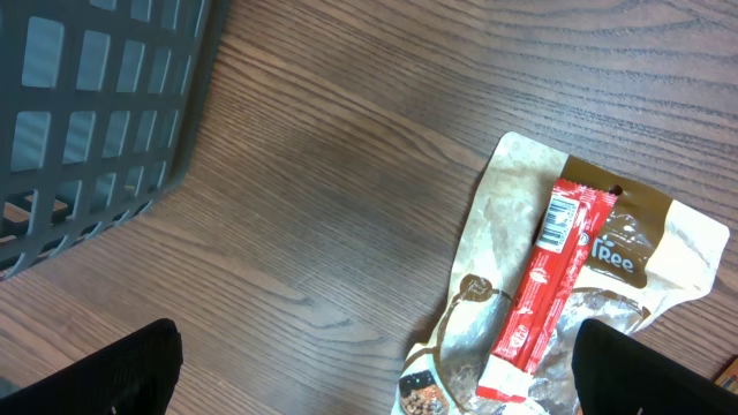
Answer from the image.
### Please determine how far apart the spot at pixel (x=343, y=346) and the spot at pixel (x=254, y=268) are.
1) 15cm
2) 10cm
2) 10cm

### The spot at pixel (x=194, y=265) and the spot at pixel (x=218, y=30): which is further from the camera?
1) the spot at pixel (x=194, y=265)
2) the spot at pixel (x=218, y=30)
1) the spot at pixel (x=194, y=265)

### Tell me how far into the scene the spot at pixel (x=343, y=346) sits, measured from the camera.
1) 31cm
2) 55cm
1) 31cm

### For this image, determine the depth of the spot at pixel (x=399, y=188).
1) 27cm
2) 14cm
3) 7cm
1) 27cm

